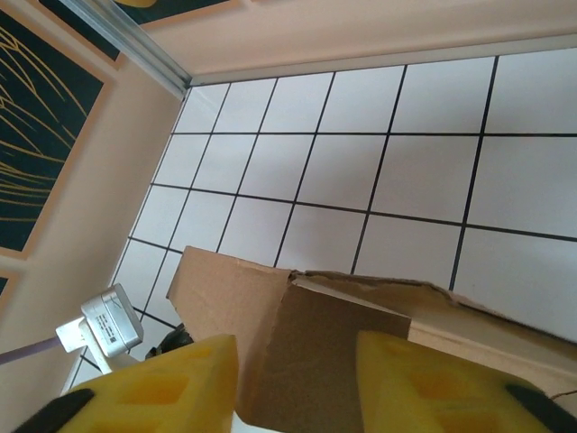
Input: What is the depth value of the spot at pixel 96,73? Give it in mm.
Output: about 597 mm
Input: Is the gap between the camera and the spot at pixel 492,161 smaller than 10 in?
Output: no
